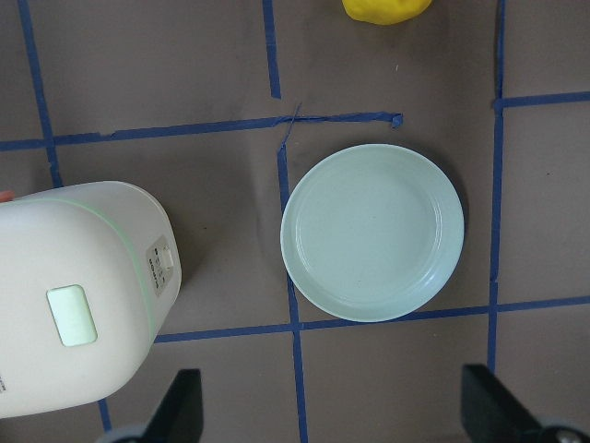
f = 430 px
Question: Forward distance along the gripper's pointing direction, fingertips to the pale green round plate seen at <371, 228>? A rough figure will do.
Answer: 32 centimeters

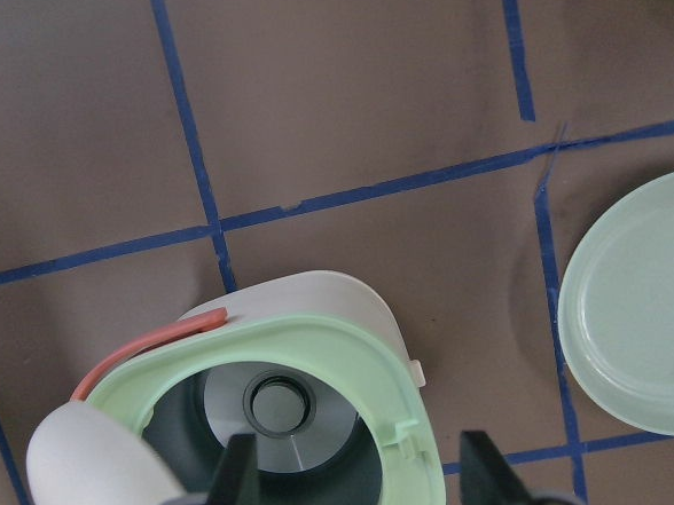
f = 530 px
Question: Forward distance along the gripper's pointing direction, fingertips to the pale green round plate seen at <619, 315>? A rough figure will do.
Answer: 23 centimeters

